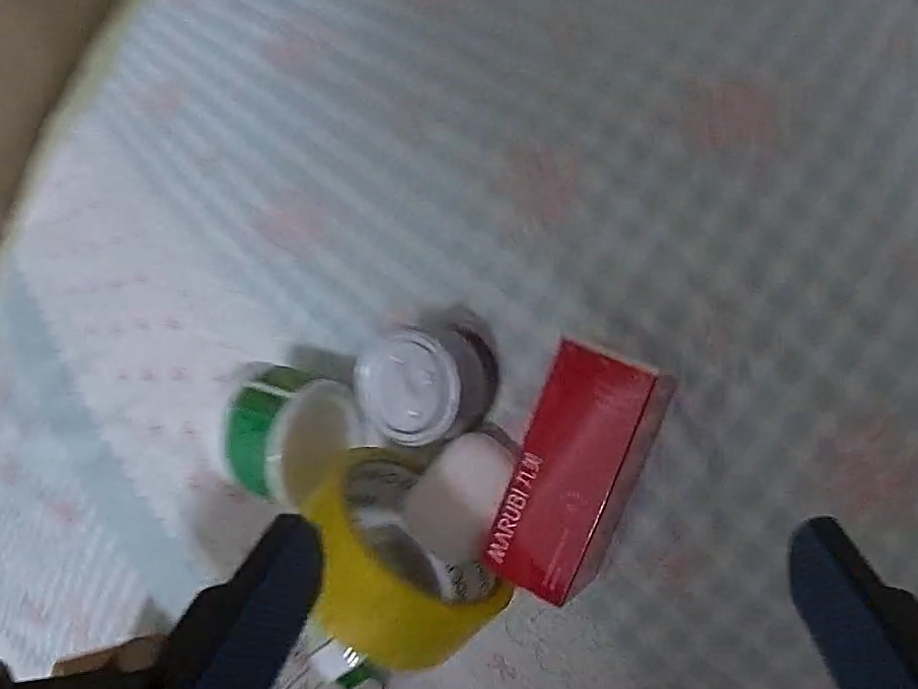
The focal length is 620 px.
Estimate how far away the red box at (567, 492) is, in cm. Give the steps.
Actual span ≈ 10.4 cm
Edges: (529, 592), (620, 358)
Span in the image = √((620 − 529)² + (592 − 358)²) = 251 px
Distance = focal length × actual span / span in the image = 620 × 10.4 / 251 = 25.7 cm
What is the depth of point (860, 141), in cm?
25.5
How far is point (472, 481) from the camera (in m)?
0.274
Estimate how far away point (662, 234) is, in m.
0.287
